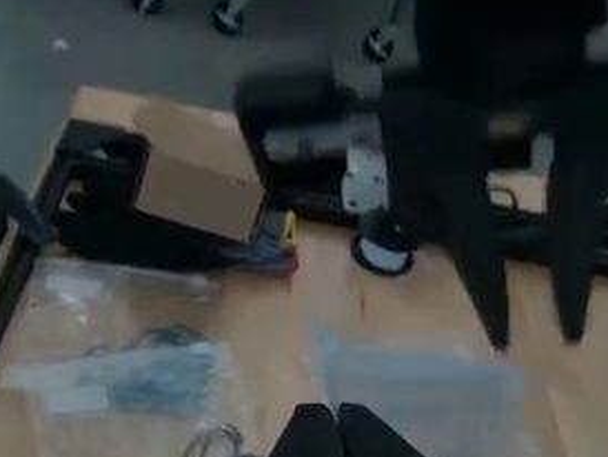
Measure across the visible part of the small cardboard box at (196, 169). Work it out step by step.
True size: about 9.7 cm
Endpoints: (149, 154), (263, 192)
Size in pixels = sqrt((263 - 149)^2 + (192 - 154)^2) = 120 px
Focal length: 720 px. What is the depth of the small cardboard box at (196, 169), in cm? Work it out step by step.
Depth = focal length * true size / size in pixels = 720 * 9.7 / 120 = 58.2 cm
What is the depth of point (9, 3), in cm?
252.8
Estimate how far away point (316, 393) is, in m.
0.595
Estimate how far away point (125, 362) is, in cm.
55.6
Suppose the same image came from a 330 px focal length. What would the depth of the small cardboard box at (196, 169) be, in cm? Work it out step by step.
Depth = focal length * true size / size in pixels = 330 * 9.7 / 120 = 26.7 cm
